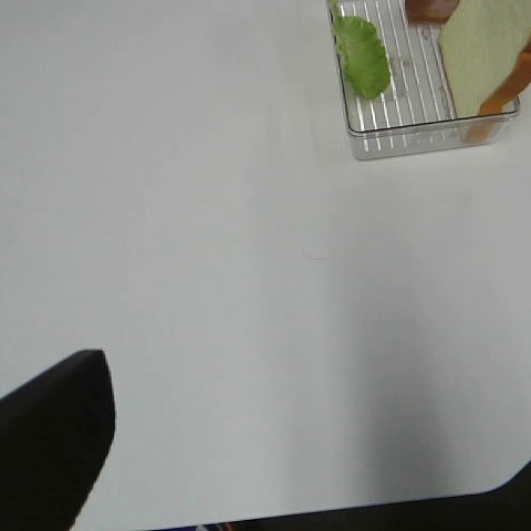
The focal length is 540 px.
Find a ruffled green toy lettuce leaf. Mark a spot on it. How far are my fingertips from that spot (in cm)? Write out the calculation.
Where the fingertips would meet: pixel (328, 384), depth ≈ 12.1 cm
Ruffled green toy lettuce leaf: pixel (361, 49), depth ≈ 45.6 cm
Ahead = object depth - fingertip depth = 45.6 - 12.1 = 33.5 cm
Right of the fingertips ≈ 2.7 cm
Down from the fingertips ≈ -19.2 cm
Distance = sqrt(ahead^2 + right^2 + down^2) = sqrt(33.5^2 + 2.7^2 + (-19.2)^2) = 38.7 cm
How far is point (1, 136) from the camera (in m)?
0.47
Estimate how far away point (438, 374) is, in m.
0.39
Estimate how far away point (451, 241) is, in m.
0.42
